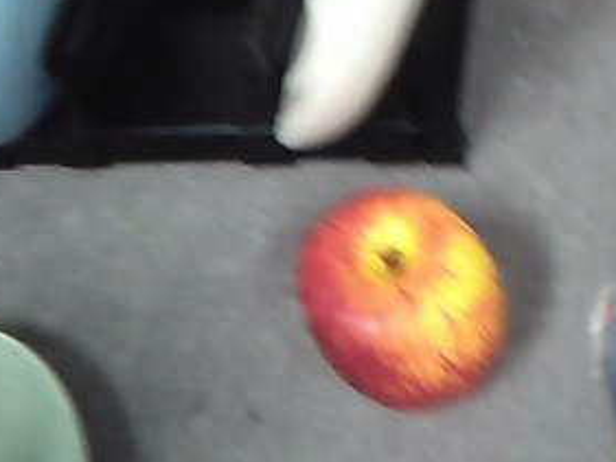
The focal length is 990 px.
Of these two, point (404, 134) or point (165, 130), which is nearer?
point (404, 134)

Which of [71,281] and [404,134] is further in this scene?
[71,281]

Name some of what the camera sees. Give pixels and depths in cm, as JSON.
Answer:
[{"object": "rack", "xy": [161, 77], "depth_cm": 50.1}, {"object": "apple", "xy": [402, 292], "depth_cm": 33.1}]

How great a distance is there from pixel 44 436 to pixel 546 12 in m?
0.291

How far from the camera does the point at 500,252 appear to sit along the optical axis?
40.0 cm

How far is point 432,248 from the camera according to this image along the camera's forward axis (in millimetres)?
336

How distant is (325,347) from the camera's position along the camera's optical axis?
1.134 feet

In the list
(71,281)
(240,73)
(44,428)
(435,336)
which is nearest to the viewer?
(435,336)

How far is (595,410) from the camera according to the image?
1.176ft

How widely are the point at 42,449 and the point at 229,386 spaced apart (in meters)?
0.082

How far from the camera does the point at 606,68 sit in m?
0.430

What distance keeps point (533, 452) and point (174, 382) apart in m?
0.144

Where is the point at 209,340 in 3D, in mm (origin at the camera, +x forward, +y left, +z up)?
(417, 41, -45)

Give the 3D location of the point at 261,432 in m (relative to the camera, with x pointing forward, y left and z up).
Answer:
(0.390, 0.018, -0.077)

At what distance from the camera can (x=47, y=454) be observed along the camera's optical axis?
0.411m

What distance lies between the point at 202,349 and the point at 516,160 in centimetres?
15.3

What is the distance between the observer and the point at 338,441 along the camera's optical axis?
1.245 ft

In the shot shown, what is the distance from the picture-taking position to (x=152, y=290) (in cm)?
43.9
